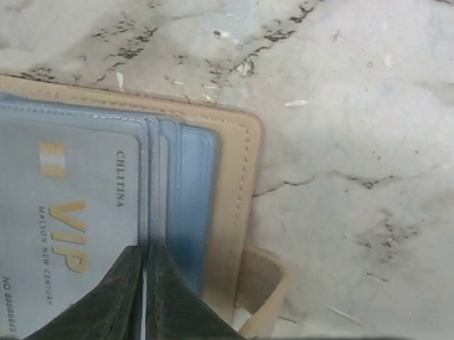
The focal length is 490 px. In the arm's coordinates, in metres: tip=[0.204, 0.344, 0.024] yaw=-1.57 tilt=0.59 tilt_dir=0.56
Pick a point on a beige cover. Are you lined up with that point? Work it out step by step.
Beige cover: pixel (258, 289)
Spot straight below the gripper: (159, 242)
Gap right in the picture ≈ 0.033 m
Gap up in the picture ≈ -0.011 m
Picture right, in the arm's axes = (cos(yaw), sin(yaw)) = (cos(-1.57), sin(-1.57)) = (0.001, -1.000)
Picture up, in the arm's axes = (-sin(yaw), cos(yaw)) = (1.000, 0.001)
Move = gap right × picture right + gap up × picture up = 0.033 × (0.001, -1.000) + (-0.011) × (1.000, 0.001) = (-0.011, -0.033) m
Goal = tip + move = (0.204, 0.344) + (-0.011, -0.033) = (0.193, 0.311) m
Length of the move = √((-0.011)² + (-0.033)²) = 0.035 m
Lined up (within 0.02 m)? 0.035 ≥ 0.02, so no
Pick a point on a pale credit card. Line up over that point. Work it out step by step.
Pale credit card: pixel (57, 184)
Spot straight below the gripper: (159, 242)
Gap right in the picture ≈ -0.031 m
Gap up in the picture ≈ 0.020 m
Picture right, in the arm's axes = (cos(yaw), sin(yaw)) = (cos(-1.57), sin(-1.57)) = (0.001, -1.000)
Picture up, in the arm's axes = (-sin(yaw), cos(yaw)) = (1.000, 0.001)
Move = gap right × picture right + gap up × picture up = -0.031 × (0.001, -1.000) + 0.020 × (1.000, 0.001) = (0.020, 0.031) m
Goal = tip + move = (0.204, 0.344) + (0.020, 0.031) = (0.224, 0.375) m
Length of the move = √(0.020² + 0.031²) = 0.037 m
Already lined up (within 0.02 m)? 0.037 ≥ 0.02, so no
